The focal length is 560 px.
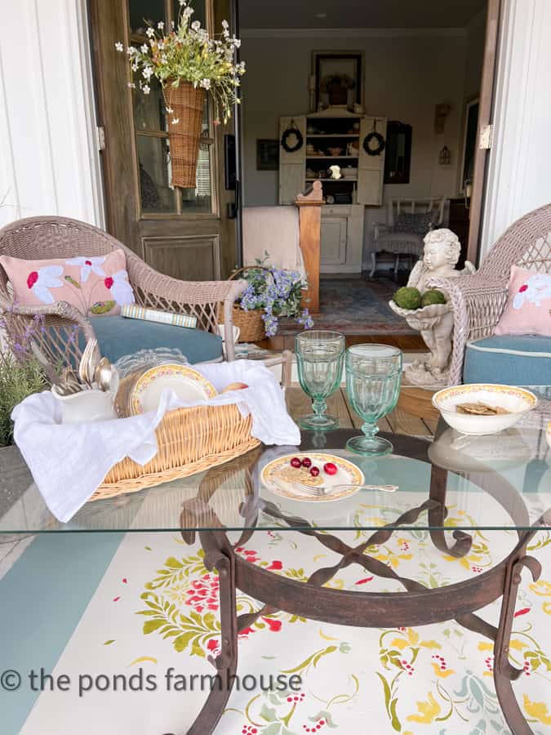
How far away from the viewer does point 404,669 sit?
1202 millimetres

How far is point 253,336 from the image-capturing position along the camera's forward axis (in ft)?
11.5

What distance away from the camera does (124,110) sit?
8.98ft

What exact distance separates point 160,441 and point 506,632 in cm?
72

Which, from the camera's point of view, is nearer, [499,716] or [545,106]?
[499,716]

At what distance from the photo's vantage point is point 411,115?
289 inches

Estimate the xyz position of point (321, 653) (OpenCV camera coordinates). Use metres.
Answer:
(0.10, 0.63, 1.25)

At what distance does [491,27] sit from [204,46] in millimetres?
1384

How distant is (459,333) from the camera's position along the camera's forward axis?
6.89 feet

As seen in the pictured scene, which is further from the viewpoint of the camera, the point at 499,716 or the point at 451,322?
the point at 451,322

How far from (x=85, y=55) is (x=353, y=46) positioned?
5.43m

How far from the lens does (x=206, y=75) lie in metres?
2.64

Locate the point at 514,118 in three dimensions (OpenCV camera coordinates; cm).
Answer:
(116, -120, 273)

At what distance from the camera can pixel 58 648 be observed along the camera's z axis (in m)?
1.27

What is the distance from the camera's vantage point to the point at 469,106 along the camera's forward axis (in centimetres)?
685

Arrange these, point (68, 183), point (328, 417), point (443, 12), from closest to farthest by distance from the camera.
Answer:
point (328, 417) → point (68, 183) → point (443, 12)

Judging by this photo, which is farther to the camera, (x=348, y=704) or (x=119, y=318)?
(x=119, y=318)

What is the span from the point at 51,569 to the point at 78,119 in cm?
205

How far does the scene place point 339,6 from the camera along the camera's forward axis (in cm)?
600

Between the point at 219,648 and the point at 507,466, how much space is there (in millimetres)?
742

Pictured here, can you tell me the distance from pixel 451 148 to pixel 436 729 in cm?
745

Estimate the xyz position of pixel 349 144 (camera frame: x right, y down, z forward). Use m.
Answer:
(0.97, -2.92, 7.39)

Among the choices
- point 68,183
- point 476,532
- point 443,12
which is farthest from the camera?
point 443,12
